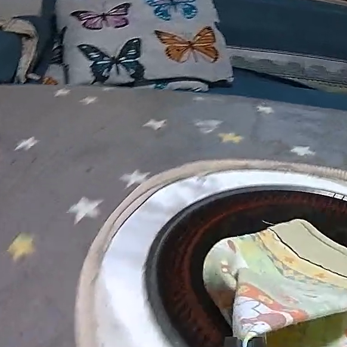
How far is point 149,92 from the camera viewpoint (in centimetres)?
57.5

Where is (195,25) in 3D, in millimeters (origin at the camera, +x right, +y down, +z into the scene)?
(69, -555, 1593)

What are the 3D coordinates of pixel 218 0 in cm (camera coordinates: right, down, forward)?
(16.2, -71.8, 172.7)

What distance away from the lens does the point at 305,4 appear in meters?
1.713

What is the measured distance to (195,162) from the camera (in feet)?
1.338

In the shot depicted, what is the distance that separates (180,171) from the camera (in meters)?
0.391

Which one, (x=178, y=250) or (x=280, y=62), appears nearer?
(x=178, y=250)

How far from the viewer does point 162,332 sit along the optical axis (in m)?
0.237

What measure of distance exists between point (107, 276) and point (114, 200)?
85 mm

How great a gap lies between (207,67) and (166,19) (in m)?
0.242

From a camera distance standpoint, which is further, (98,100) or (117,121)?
(98,100)

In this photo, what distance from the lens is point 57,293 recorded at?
0.256 meters

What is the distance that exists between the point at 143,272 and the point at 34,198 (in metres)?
0.122

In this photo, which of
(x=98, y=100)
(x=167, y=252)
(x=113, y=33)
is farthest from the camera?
(x=113, y=33)

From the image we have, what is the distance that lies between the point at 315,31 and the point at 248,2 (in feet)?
1.013

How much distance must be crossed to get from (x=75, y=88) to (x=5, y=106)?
10.3cm

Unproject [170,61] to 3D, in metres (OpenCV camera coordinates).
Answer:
(-0.019, -0.397, 1.536)

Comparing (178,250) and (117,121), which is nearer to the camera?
(178,250)

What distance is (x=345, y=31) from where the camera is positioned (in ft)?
5.692

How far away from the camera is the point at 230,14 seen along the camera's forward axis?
1.745 metres

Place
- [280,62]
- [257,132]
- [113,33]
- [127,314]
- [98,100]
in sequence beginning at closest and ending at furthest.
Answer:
[127,314] → [257,132] → [98,100] → [113,33] → [280,62]

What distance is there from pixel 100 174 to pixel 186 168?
3.03 inches

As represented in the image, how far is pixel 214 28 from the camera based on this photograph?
1.624 m
